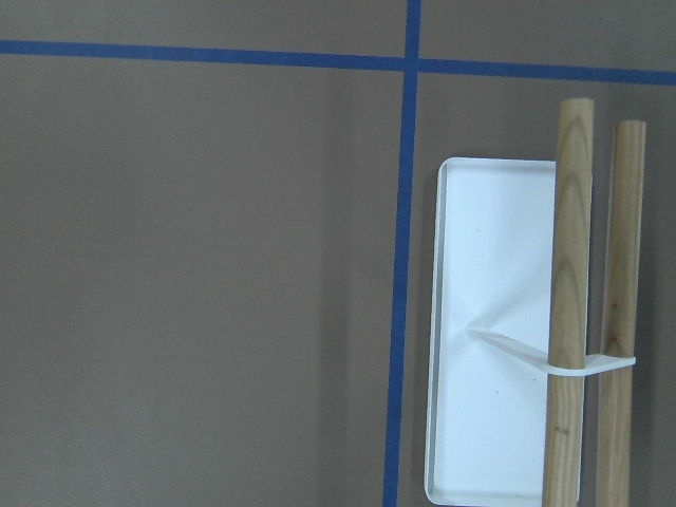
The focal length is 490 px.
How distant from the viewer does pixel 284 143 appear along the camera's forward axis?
34.9 centimetres

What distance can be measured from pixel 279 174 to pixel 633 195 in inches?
8.55

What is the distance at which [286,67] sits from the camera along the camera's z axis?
1.148 feet

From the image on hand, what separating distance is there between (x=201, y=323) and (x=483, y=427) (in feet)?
0.69

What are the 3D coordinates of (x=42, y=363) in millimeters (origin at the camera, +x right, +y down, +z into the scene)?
(-210, 76, 347)

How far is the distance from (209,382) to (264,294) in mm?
73

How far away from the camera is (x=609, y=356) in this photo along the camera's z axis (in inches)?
9.58

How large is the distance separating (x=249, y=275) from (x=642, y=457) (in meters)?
0.30

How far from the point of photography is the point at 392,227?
0.35 m

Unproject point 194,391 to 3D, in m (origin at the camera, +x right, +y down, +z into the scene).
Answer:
(-0.101, 0.095, 0.346)

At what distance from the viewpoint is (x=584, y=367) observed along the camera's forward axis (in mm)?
215

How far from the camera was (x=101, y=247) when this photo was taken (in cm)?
34.8

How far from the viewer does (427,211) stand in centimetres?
34.7

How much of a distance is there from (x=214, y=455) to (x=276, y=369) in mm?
74

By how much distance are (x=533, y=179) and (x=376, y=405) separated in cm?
19.4

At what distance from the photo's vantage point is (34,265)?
0.35m

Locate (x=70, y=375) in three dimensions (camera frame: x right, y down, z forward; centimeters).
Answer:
(-19.0, 8.4, 34.7)

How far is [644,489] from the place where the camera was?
342 mm
